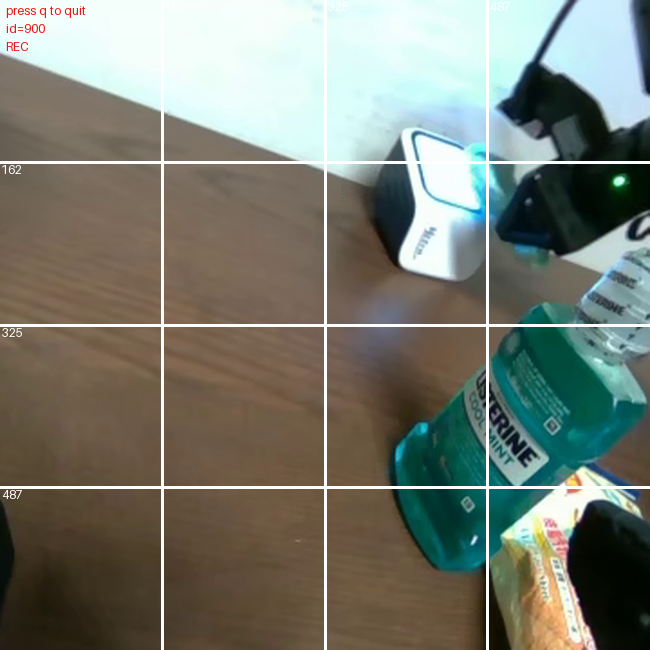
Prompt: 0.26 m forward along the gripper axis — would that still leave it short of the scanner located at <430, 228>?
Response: yes

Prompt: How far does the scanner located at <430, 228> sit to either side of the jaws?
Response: 0.121 m right

